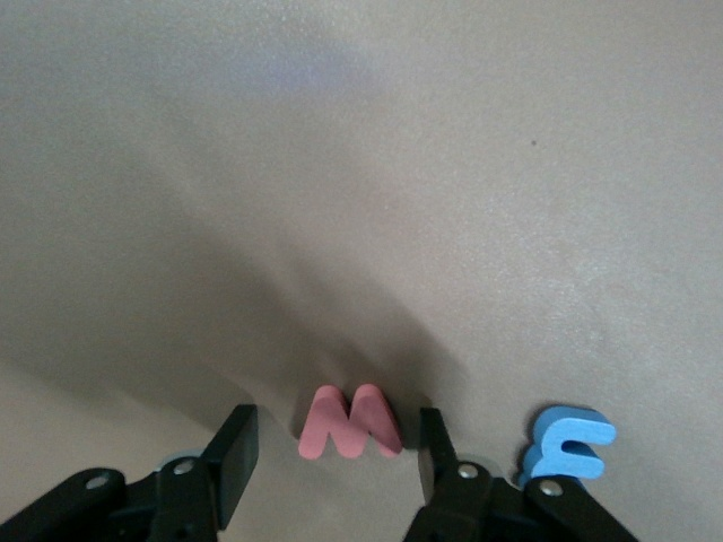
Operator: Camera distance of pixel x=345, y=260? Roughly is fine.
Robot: 14 cm.
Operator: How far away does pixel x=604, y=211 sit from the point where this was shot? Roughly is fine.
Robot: 14 cm.
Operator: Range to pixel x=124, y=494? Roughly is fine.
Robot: 11 cm.
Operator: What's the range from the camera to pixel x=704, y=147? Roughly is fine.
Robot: 13 cm.
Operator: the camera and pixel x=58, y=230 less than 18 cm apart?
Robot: Yes.
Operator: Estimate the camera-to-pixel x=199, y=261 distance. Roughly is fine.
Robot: 14 cm.
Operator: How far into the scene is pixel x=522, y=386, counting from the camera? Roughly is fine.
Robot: 15 cm.
